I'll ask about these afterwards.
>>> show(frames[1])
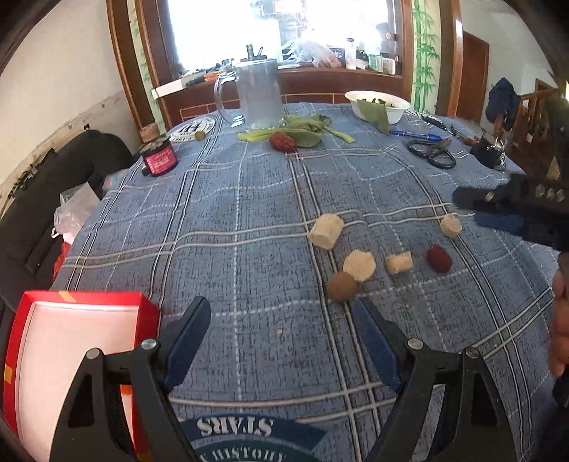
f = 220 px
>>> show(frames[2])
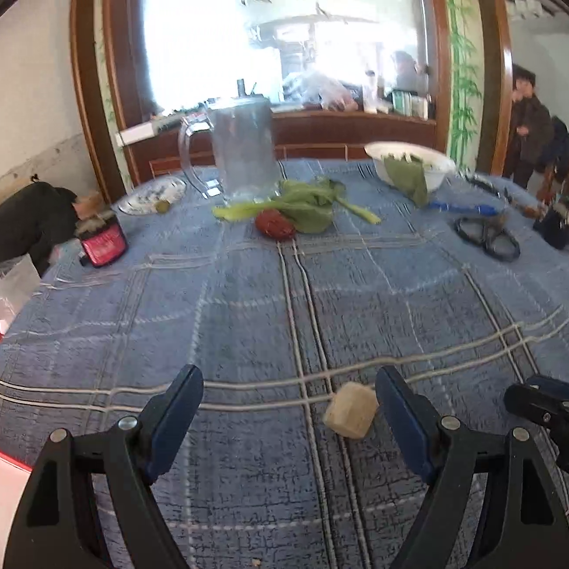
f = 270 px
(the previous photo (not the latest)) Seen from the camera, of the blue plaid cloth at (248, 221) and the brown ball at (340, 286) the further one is the blue plaid cloth.
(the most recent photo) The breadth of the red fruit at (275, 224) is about 1.1 inches.
